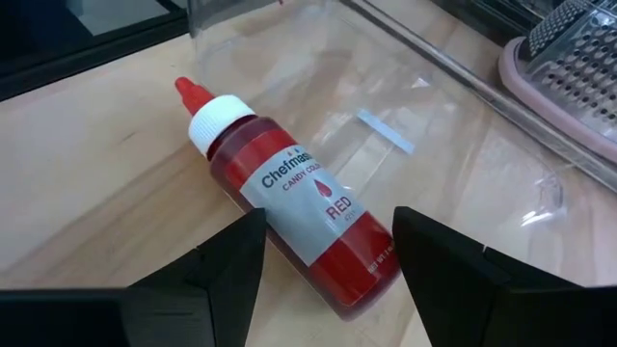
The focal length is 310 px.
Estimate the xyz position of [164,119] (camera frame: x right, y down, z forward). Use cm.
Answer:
(-6.7, -2.5, 14.7)

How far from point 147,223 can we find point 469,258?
0.355ft

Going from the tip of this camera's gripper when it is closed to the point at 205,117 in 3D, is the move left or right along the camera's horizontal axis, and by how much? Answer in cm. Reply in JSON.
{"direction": "left", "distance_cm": 4.8}

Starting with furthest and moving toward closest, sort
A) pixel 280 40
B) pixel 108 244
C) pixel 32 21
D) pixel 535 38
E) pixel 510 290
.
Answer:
1. pixel 535 38
2. pixel 280 40
3. pixel 32 21
4. pixel 108 244
5. pixel 510 290

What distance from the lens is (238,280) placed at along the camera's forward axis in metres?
0.074

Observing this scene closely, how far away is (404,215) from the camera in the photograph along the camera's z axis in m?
0.100

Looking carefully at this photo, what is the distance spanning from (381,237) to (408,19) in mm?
257

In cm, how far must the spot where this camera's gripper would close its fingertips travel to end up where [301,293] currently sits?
3.3

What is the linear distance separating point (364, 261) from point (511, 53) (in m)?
0.258

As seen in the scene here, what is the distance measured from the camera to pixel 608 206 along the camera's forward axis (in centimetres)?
21.6

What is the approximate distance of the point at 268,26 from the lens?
0.213 metres

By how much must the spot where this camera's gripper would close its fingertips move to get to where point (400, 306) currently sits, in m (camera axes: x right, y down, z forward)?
(0.028, 0.037, 0.020)

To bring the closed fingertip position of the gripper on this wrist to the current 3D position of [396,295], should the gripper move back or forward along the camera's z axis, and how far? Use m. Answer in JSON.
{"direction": "forward", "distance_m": 0.022}

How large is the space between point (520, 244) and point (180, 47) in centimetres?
21.7

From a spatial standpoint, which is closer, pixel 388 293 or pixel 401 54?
pixel 388 293

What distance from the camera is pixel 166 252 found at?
0.115 m

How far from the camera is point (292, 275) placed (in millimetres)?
124

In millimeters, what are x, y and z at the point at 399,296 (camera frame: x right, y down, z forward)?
(39, 52, 132)

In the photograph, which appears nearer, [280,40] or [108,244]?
[108,244]

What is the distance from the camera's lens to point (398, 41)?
0.847ft

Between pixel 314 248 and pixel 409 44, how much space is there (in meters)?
0.223

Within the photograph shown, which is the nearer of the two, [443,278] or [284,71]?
[443,278]

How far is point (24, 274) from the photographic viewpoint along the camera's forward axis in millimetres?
99

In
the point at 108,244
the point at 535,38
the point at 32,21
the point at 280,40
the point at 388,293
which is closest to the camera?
the point at 108,244

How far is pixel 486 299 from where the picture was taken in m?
0.062

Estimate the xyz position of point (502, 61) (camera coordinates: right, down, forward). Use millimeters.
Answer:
(166, -94, 263)

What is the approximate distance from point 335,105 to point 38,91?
0.472ft
